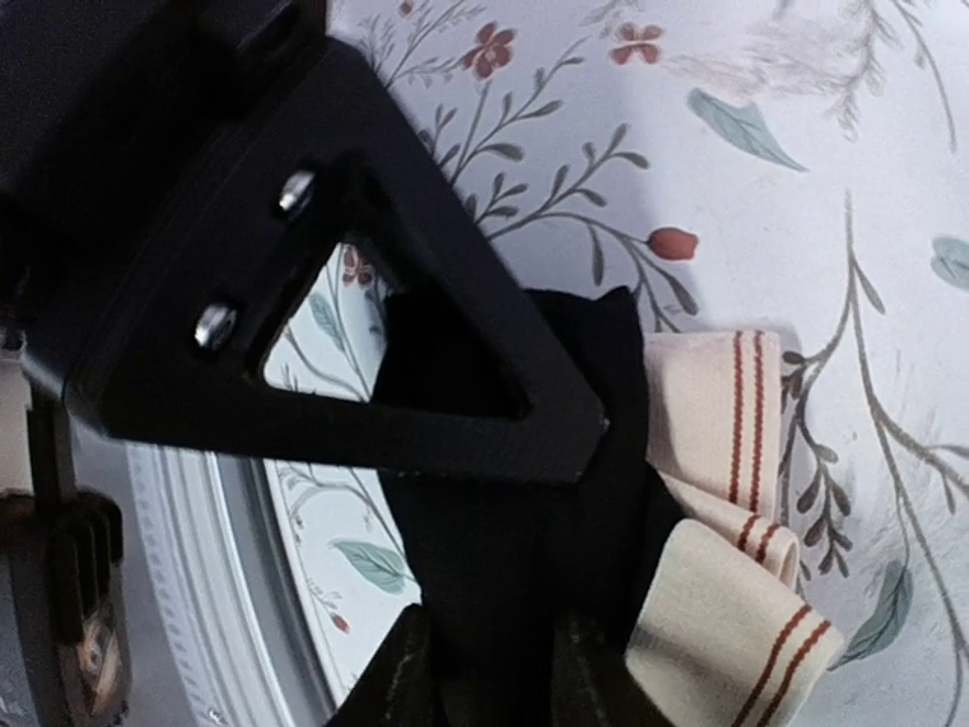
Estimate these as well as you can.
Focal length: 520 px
what in-plane offset gets the end effector aligned with the black fabric at x=503, y=556 in the wrist cam view
[centimetres] Just the number. Use signs: + is right and up.
[0.2, 1.6]
How far does the camera sit from the black fabric at x=503, y=556? [centimetres] Just the number.
9.0
